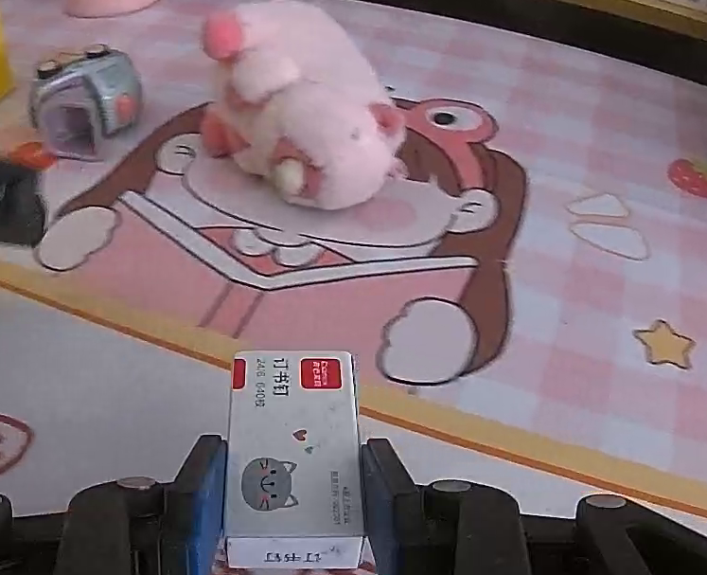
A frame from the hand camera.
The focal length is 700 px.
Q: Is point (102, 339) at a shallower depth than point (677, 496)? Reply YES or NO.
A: NO
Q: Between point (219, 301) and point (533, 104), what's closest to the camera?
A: point (219, 301)
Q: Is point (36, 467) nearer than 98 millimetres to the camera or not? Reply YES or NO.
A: NO
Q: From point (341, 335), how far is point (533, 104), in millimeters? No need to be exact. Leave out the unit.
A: 218
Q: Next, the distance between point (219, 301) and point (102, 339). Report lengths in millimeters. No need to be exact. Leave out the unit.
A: 47
